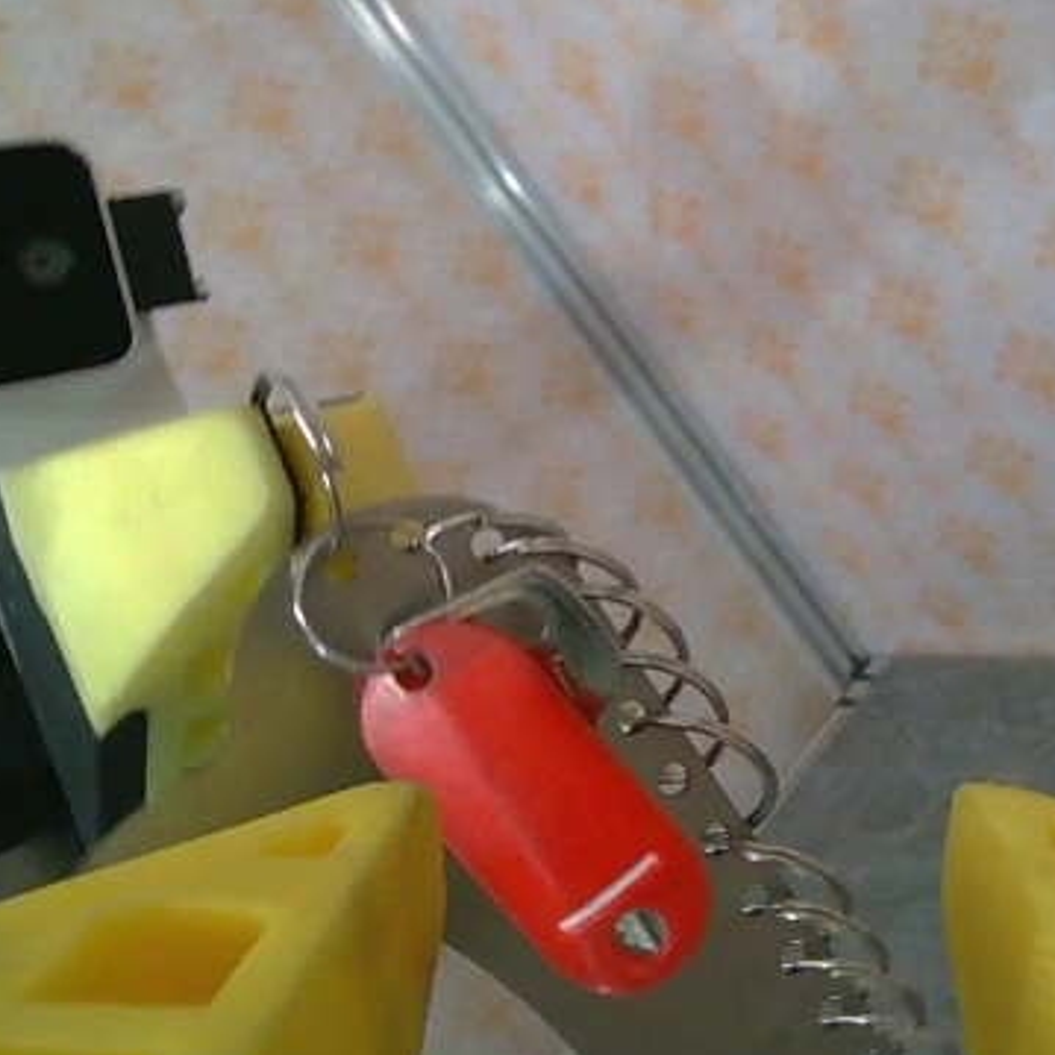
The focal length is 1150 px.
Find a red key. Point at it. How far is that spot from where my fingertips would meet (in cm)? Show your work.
Where the fingertips would meet: pixel (698, 837), depth ≈ 9.3 cm
Red key: pixel (518, 797), depth ≈ 11.6 cm
Ahead = object depth − fingertip depth = 11.6 − 9.3 = 2.3 cm
Right of the fingertips ≈ -1.8 cm
Down from the fingertips ≈ 0.5 cm
Straight-line distance = √(ahead² + right² + down²) = √(2.3² + (-1.8)² + 0.5²) = 3.0 cm
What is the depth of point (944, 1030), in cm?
60.3
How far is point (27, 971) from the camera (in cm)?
6.3
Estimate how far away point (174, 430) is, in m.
0.133
